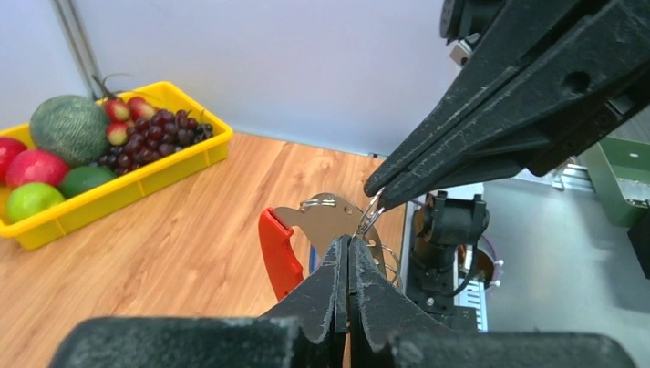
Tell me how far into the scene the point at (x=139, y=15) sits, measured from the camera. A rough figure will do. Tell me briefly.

Around 80 cm.

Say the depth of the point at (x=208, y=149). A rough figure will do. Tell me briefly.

Around 72 cm.

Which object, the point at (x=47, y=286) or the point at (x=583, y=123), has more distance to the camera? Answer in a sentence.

The point at (x=47, y=286) is more distant.

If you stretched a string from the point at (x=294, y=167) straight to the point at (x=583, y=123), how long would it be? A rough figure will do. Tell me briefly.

Just about 64 cm.

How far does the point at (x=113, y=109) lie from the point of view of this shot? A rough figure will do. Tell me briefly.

Close to 69 cm.

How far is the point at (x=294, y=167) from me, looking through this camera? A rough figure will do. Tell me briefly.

Roughly 77 cm.

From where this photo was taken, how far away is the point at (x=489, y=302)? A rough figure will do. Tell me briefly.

Roughly 56 cm from the viewpoint.

